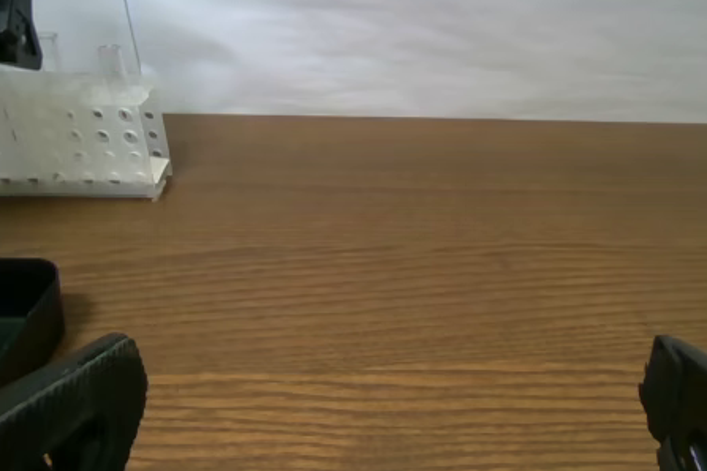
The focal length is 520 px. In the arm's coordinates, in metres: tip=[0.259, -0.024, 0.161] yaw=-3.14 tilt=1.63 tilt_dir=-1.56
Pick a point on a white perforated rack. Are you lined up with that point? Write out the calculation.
White perforated rack: pixel (22, 133)
Where the gripper would land if lowered vertically: below the picture
Gap right in the picture ≈ -0.312 m
Gap up in the picture ≈ 0.292 m
Picture right, in the arm's axes = (cos(yaw), sin(yaw)) = (cos(-3.14), sin(-3.14)) = (-1.000, -0.002)
Picture up, in the arm's axes = (-sin(yaw), cos(yaw)) = (0.002, -1.000)
Move = gap right × picture right + gap up × picture up = -0.312 × (-1.000, -0.002) + 0.292 × (0.002, -1.000) = (0.313, -0.291) m
New position = tip + move = (0.259, -0.024) + (0.313, -0.291) = (0.572, -0.315) m
Length of the move = √(0.313² + (-0.291)²) = 0.427 m
Lined up (within 0.02 m)? 0.427 ≥ 0.02, so no
